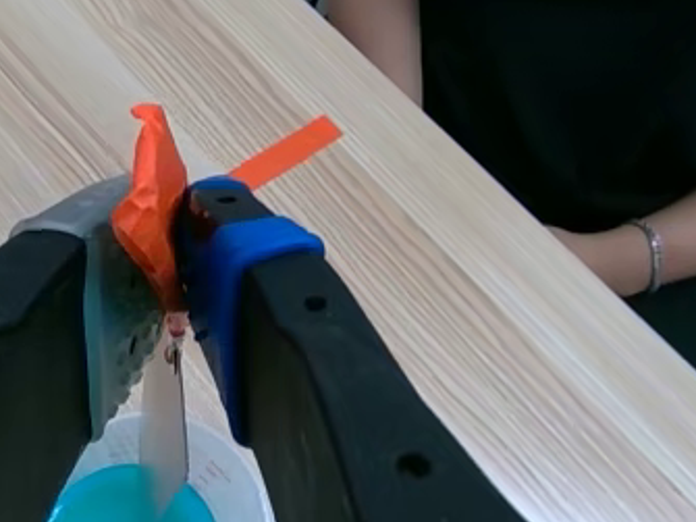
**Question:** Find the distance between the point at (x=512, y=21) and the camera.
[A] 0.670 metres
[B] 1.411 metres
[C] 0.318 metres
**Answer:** A

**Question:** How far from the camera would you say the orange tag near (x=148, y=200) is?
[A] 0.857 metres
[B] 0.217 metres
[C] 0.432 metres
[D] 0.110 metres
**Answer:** D

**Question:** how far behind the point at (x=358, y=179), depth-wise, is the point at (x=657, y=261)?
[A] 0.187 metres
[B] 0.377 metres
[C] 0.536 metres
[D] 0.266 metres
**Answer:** A

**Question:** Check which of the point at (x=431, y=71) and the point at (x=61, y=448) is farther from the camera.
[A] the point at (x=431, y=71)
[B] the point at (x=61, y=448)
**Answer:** A

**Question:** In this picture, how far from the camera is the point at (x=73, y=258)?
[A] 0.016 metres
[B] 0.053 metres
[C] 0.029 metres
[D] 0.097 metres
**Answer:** D

